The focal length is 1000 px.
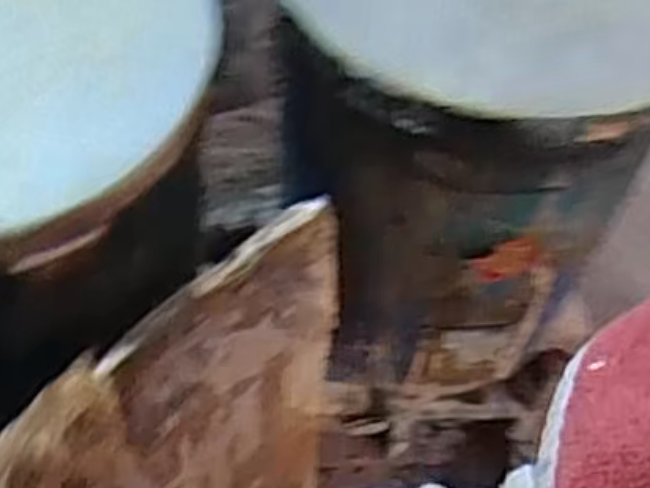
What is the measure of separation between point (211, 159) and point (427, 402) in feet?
1.404

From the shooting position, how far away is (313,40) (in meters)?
0.769

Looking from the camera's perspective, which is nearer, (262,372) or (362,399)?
(262,372)

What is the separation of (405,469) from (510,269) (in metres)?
0.675

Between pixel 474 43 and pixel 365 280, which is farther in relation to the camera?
pixel 365 280

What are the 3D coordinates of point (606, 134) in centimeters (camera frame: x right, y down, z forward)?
(20.7, -8.0, 75.6)

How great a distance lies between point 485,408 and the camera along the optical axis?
1364 mm

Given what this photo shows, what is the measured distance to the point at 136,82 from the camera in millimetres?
757

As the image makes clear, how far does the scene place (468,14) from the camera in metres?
0.787

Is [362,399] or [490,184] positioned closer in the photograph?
[490,184]

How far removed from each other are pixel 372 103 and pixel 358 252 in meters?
0.239

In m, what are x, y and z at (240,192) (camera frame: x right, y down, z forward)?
(-0.111, -0.066, 1.297)

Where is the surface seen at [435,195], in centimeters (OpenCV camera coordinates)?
(9.1, -3.9, 83.8)

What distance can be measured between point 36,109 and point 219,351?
0.246 m

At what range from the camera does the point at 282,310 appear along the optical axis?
0.835 m

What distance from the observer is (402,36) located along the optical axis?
76.5 cm

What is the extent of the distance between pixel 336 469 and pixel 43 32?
3.023 feet

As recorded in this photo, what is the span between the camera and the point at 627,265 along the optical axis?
1.922 metres

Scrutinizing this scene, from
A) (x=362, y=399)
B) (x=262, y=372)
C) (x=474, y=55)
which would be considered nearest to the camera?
(x=474, y=55)

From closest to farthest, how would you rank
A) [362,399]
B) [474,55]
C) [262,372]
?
1. [474,55]
2. [262,372]
3. [362,399]

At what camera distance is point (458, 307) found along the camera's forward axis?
0.994m

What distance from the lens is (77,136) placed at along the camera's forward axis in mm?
730

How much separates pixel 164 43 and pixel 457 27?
0.223 m
